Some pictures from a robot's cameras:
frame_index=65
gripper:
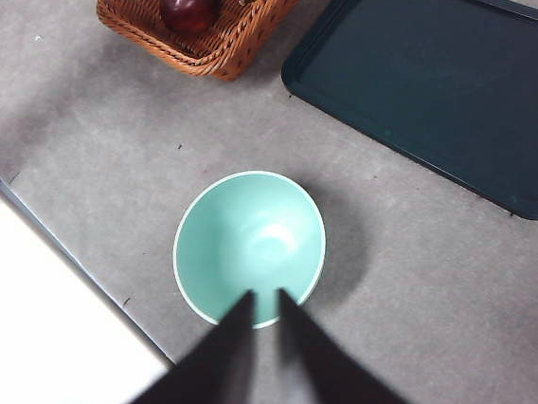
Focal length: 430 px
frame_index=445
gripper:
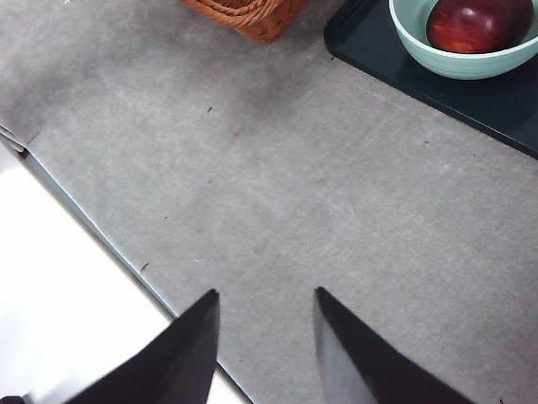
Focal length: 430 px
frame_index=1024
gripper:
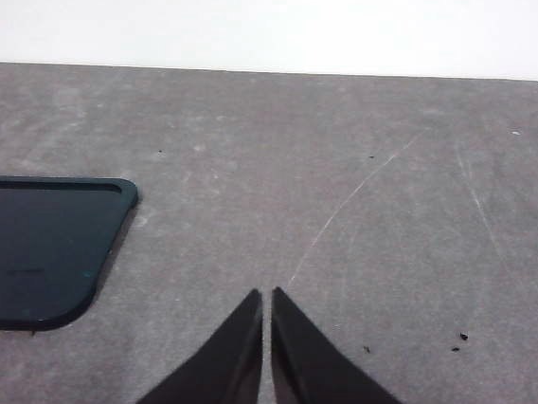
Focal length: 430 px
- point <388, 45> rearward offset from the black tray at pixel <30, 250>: 368 mm
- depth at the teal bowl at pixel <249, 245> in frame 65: 365 mm
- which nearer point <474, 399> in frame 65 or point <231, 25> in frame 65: point <474, 399> in frame 65
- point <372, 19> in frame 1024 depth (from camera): 651 mm
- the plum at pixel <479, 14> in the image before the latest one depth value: 291 mm
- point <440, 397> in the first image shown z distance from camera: 294 mm
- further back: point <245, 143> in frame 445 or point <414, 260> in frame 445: point <245, 143> in frame 445
